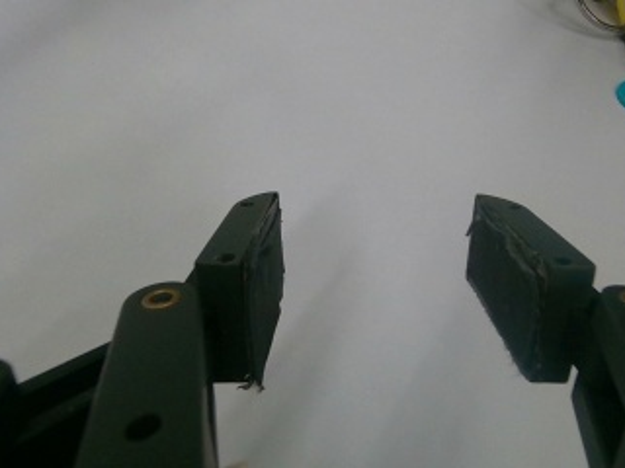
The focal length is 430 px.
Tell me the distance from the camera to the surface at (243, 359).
Approx. 8.4 centimeters

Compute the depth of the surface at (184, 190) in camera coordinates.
Approx. 17.1 centimeters

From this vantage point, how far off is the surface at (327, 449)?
Approx. 14.2 centimeters

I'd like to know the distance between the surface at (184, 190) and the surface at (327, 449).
Approx. 10.9 centimeters

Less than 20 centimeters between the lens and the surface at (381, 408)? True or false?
True

